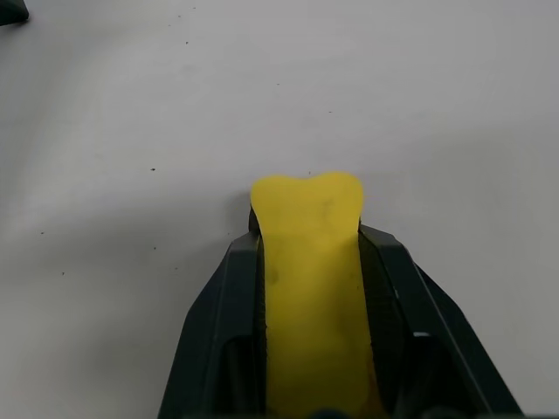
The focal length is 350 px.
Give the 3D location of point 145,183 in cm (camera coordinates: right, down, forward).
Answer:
(-5.1, -1.0, 13.4)

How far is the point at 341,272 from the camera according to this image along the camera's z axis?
8.7 centimetres

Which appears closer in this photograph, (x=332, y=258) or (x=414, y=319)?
(x=414, y=319)

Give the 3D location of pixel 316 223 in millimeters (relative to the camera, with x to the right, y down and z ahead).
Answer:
(11, 4, 95)

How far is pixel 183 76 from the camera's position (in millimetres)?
166

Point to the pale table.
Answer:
(131, 131)

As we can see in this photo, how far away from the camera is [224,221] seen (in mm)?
126

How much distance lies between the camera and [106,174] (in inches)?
5.35

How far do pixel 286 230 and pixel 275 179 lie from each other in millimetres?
20

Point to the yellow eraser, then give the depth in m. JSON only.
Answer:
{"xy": [309, 287], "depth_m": 0.085}

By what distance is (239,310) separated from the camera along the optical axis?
6.3 centimetres

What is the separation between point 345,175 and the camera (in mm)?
107

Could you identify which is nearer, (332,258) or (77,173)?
(332,258)

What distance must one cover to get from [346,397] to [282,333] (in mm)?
19

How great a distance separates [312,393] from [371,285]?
2.6 cm

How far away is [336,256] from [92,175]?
10.3 centimetres

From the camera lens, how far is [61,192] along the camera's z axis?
131mm

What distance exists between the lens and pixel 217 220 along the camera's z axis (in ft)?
0.414

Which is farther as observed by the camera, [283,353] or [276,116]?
[276,116]
